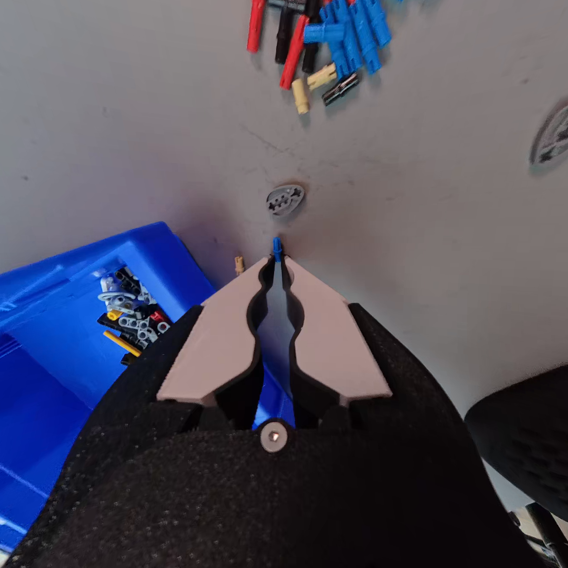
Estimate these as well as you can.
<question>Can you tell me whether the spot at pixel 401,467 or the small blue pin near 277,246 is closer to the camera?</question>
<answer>the spot at pixel 401,467</answer>
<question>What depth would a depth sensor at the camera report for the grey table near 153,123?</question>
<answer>130 millimetres</answer>
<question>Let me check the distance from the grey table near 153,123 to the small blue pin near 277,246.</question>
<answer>95 millimetres</answer>
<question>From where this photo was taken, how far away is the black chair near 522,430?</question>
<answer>160 millimetres</answer>
